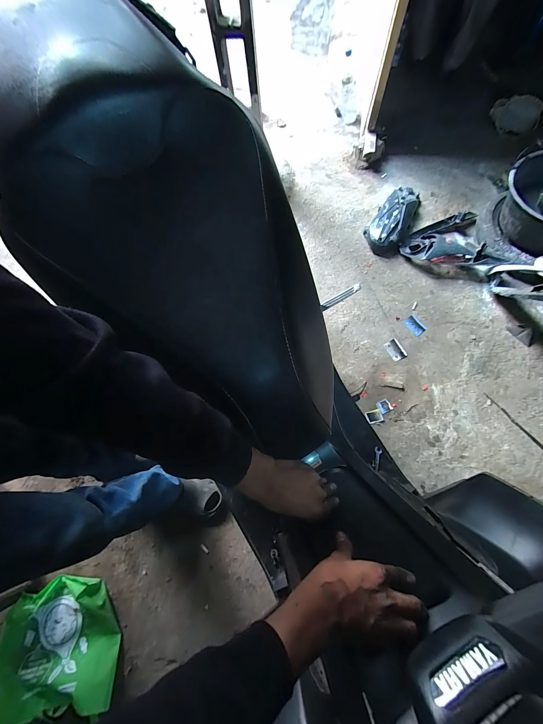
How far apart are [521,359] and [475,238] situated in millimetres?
620

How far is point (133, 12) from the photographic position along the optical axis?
1.170ft

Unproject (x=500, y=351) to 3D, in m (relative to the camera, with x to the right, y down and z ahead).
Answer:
(0.929, -0.045, 1.123)

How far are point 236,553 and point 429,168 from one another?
1975 mm

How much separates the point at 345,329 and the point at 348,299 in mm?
145

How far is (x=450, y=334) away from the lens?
116.4 centimetres

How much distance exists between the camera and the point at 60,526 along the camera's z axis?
0.542 metres

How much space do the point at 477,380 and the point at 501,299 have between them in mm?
388

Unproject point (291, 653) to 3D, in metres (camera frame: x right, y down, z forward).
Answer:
(0.019, 0.278, 0.263)

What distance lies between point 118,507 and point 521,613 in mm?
759

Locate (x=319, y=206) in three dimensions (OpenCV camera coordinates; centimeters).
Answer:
(24.5, -79.7, 141.8)

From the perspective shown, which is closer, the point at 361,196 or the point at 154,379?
the point at 154,379

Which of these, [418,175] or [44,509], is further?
[418,175]

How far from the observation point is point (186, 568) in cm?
94.6

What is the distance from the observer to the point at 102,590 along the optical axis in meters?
0.909

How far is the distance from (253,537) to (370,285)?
1084 millimetres

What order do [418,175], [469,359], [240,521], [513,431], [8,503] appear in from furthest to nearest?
[418,175], [469,359], [513,431], [240,521], [8,503]

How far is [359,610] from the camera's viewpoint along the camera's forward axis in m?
0.303

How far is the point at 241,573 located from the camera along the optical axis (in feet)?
3.059

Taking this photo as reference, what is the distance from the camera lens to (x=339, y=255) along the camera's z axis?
131.2 cm

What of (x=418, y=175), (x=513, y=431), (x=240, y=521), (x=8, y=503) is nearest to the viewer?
(x=8, y=503)

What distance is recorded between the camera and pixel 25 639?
875 millimetres

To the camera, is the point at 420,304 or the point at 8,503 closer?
the point at 8,503
